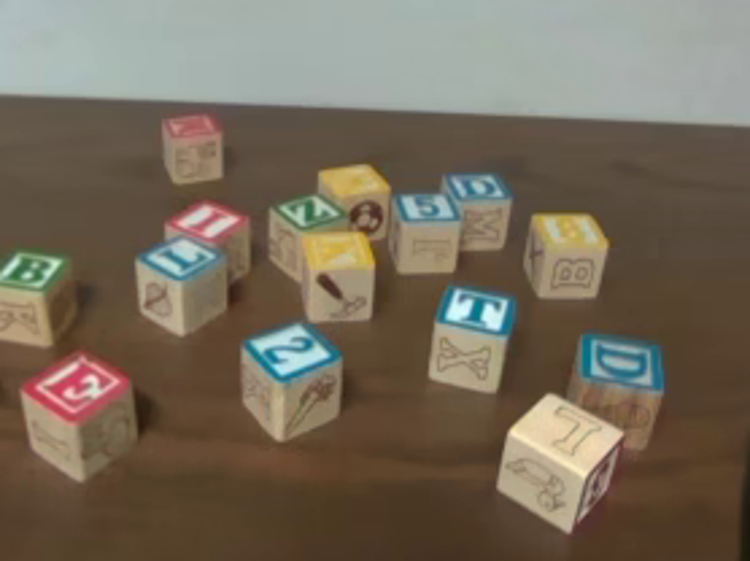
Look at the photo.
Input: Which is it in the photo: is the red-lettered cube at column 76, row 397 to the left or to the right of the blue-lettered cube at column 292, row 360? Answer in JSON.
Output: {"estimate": "left"}
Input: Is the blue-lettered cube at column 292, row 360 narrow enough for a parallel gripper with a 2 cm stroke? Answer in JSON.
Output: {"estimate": false}
